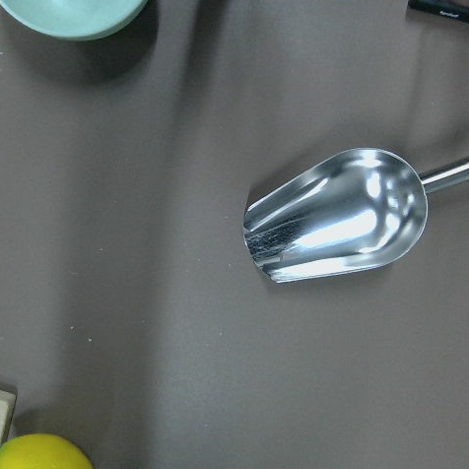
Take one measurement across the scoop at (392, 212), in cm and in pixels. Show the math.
Real size ~ 8.7 cm
Endpoints: (383, 150), (400, 257)
Apparent size = sqrt((400 - 383)**2 + (257 - 150)**2) = 108 px
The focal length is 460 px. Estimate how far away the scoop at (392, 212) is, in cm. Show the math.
Depth = focal length * real size / apparent size = 460 * 8.7 / 108 = 37.1 cm
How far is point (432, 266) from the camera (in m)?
0.405
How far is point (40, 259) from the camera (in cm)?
40.6
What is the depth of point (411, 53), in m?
0.391
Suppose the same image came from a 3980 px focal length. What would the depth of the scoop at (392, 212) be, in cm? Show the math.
Depth = focal length * real size / apparent size = 3980 * 8.7 / 108 = 320.6 cm
